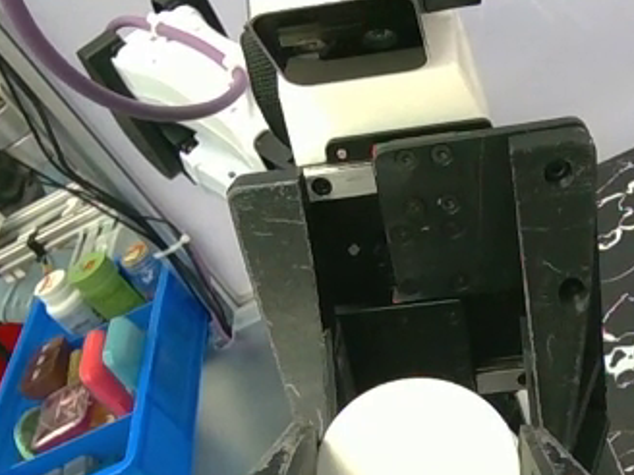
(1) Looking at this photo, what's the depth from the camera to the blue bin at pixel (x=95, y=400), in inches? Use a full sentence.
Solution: The distance from the camera to the blue bin at pixel (x=95, y=400) is 28.3 inches.
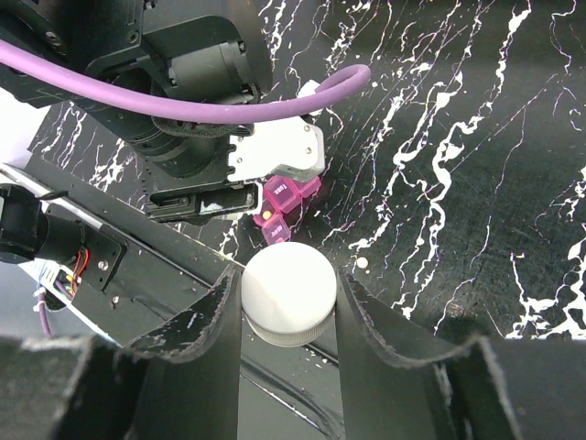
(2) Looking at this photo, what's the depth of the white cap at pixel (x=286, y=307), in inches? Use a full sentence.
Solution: The distance from the camera to the white cap at pixel (x=286, y=307) is 5.2 inches.
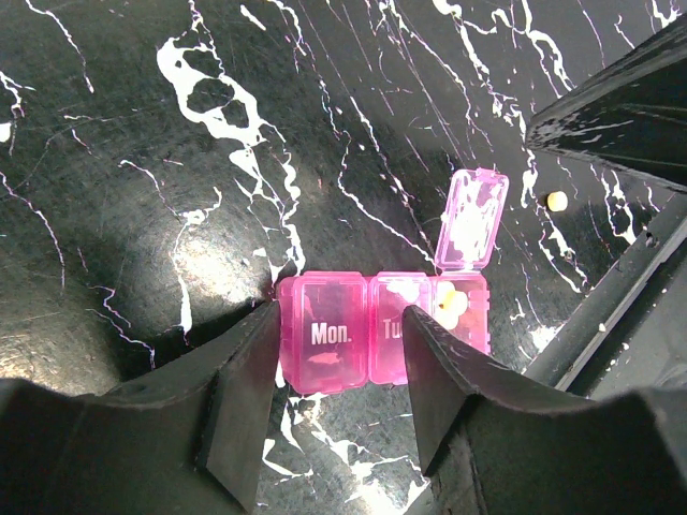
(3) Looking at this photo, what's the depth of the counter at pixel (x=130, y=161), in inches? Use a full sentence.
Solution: The distance from the camera to the counter at pixel (x=130, y=161) is 5.2 inches.
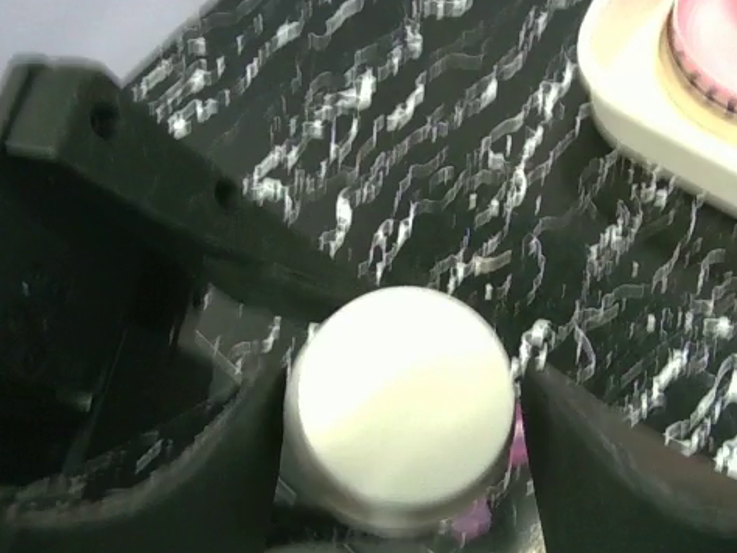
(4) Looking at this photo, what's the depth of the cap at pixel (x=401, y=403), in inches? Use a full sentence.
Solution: The distance from the camera to the cap at pixel (x=401, y=403) is 4.3 inches.
